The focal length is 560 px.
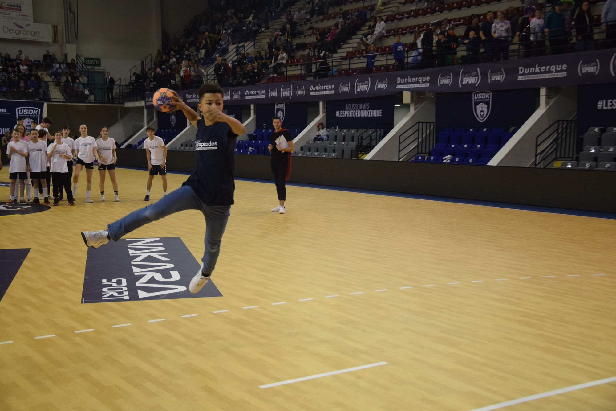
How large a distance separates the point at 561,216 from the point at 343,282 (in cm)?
806

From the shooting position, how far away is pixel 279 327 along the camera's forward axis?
5.05 metres

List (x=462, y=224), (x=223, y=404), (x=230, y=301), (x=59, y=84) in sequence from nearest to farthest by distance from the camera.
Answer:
(x=223, y=404)
(x=230, y=301)
(x=462, y=224)
(x=59, y=84)

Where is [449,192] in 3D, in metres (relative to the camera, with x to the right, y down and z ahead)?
(4.18, -0.38, 16.73)

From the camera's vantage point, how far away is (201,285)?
520cm

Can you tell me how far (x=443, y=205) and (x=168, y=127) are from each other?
2283cm

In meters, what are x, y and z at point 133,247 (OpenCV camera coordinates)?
(-2.68, 0.65, 8.65)

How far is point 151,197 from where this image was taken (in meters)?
15.7

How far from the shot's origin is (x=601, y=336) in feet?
15.8

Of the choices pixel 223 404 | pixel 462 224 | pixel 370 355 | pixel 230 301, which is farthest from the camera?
pixel 462 224

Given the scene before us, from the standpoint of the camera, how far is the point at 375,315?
5449mm

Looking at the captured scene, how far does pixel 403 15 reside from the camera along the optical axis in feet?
79.7

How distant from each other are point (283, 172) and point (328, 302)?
22.5 feet

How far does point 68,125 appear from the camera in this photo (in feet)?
113

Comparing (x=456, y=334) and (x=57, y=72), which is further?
(x=57, y=72)

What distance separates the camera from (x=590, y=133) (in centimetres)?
1483

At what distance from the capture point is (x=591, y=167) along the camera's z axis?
539 inches

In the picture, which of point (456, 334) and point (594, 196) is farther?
point (594, 196)

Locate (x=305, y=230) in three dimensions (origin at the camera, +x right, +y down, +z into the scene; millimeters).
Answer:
(-55, 463, 10609)

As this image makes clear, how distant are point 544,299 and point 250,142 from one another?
20.2 meters

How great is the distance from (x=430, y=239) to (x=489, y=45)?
32.2ft

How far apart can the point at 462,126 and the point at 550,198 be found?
5460mm

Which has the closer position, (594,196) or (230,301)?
(230,301)
